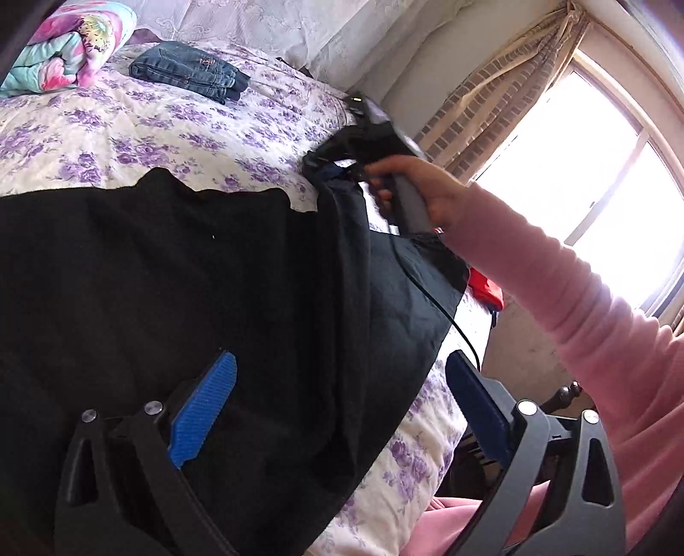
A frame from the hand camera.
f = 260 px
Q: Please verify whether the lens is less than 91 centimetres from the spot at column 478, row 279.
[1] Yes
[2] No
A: 1
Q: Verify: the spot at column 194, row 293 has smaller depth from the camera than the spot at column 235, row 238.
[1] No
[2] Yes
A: 2
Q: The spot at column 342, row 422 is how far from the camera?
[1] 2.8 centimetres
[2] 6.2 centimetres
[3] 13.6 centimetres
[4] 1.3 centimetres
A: 3
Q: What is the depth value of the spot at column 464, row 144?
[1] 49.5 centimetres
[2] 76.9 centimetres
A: 2
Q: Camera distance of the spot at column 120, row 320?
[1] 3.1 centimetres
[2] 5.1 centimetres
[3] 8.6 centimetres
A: 3
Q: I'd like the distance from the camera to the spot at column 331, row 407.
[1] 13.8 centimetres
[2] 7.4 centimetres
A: 1
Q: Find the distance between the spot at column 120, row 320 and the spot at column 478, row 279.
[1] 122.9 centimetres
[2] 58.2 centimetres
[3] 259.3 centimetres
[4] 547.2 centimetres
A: 2
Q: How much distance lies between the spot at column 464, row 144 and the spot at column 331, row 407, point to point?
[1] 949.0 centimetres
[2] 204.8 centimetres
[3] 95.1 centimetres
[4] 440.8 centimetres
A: 3
